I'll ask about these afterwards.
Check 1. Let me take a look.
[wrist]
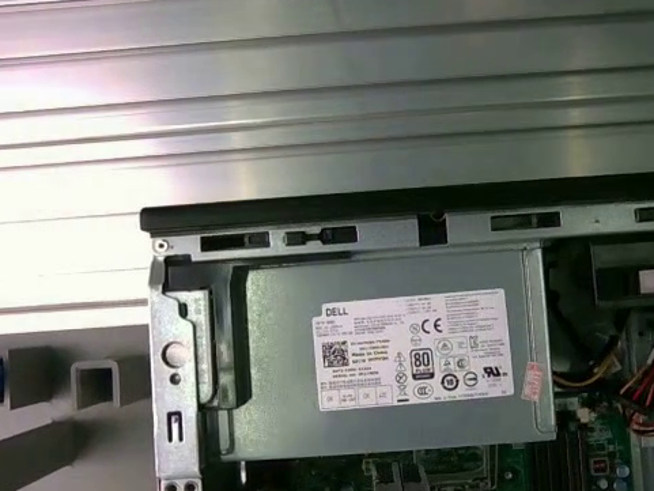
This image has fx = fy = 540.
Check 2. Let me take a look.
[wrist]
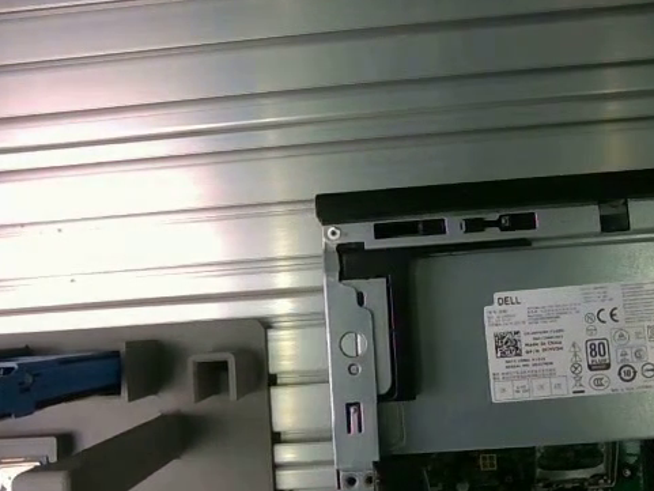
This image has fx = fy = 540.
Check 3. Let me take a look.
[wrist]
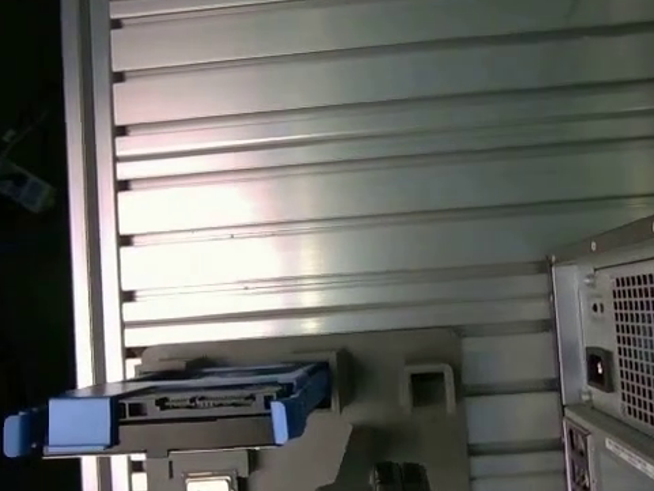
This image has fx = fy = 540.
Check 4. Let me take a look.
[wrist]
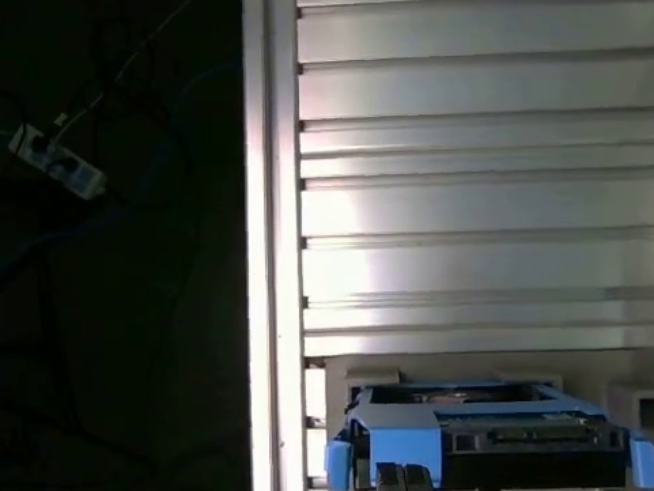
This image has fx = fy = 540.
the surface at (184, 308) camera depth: 122 cm
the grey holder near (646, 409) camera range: 31 cm
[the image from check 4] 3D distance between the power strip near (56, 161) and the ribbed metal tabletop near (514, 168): 119 cm
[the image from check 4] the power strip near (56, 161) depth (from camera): 127 cm
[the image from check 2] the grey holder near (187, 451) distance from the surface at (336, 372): 22 cm
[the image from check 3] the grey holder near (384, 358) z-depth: 36 cm
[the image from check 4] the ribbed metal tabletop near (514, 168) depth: 35 cm
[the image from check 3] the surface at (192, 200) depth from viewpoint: 39 cm
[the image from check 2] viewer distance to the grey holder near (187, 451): 37 cm
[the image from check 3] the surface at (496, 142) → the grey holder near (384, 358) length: 17 cm
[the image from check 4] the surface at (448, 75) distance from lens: 36 cm
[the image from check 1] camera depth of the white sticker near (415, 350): 21 cm
